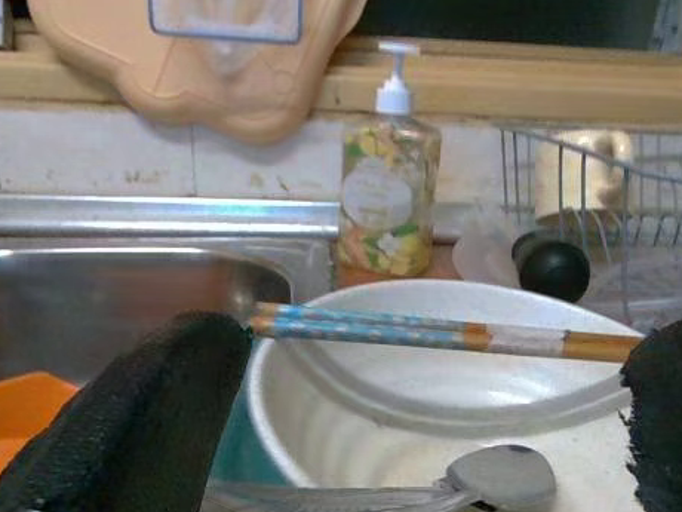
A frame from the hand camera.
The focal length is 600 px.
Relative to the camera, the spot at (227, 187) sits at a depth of 60.7 centimetres.
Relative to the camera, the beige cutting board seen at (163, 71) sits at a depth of 56.2 centimetres.
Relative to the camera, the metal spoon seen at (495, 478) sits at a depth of 21.5 centimetres.
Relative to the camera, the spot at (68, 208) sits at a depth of 59.0 centimetres.
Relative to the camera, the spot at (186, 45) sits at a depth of 55.3 centimetres.
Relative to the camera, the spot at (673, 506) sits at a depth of 7.8 centimetres.
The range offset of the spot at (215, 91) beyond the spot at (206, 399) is 47.6 centimetres.
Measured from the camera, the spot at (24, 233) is 57.2 centimetres away.
